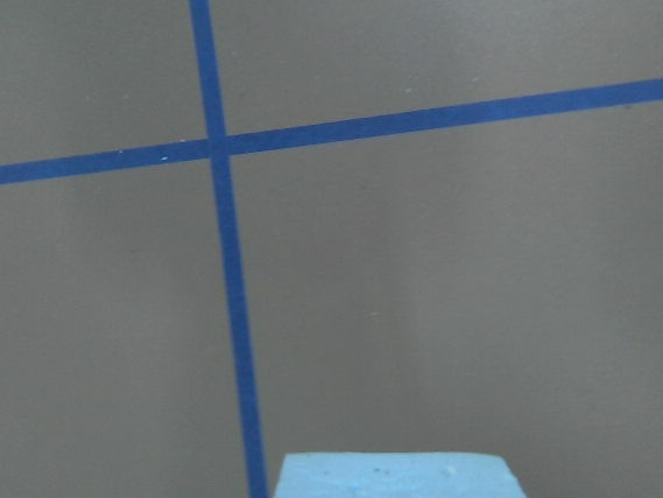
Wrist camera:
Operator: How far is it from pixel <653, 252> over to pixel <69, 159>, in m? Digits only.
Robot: 0.290
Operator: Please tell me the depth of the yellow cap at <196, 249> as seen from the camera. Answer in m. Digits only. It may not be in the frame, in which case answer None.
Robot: None
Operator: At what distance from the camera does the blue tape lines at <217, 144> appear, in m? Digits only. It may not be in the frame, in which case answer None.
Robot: 0.269
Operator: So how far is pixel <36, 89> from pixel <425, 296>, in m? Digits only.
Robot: 0.226
